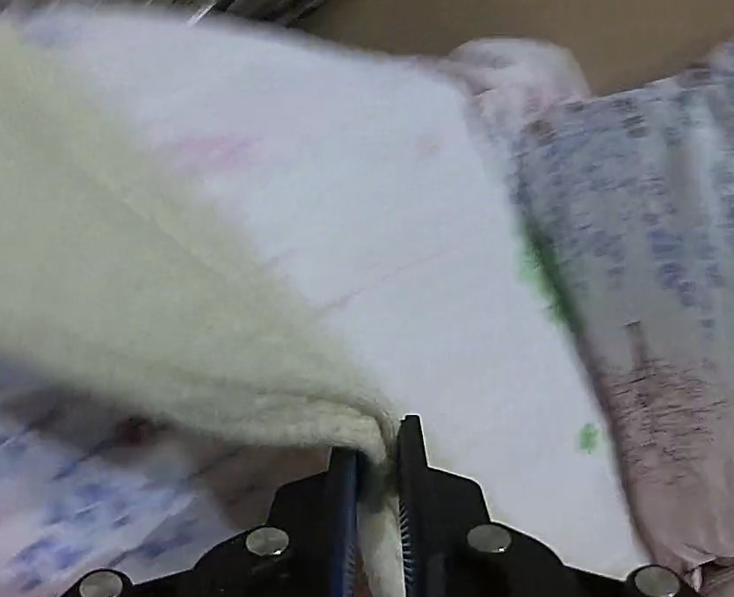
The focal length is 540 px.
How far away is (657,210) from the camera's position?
0.292 metres

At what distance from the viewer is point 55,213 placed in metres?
0.116

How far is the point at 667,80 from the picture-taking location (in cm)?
31.1

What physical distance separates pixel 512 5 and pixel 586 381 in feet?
1.109

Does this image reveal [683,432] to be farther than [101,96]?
Yes

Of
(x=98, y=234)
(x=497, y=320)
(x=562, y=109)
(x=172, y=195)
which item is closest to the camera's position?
(x=98, y=234)

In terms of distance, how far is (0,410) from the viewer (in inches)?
4.23

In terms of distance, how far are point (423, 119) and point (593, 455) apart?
0.837 ft

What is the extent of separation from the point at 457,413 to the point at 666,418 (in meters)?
0.159

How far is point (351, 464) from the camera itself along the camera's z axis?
10.3cm

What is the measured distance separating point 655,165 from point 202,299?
0.283 m

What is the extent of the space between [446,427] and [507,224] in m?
0.156

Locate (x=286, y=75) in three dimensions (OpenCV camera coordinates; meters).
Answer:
(-0.038, -0.102, 0.231)

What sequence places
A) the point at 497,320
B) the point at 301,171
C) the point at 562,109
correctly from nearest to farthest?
the point at 301,171
the point at 497,320
the point at 562,109

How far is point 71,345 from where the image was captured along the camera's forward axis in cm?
11.0

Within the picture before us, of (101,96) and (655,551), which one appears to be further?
(655,551)

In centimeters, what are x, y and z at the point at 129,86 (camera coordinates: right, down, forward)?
(-8.3, -7.3, 16.4)

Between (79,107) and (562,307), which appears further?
(562,307)

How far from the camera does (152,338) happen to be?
121mm

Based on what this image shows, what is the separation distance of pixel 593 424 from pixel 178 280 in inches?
12.00

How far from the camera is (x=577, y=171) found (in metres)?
0.316

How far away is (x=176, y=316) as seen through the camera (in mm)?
126

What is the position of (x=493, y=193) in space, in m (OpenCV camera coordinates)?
(0.083, -0.069, 0.344)
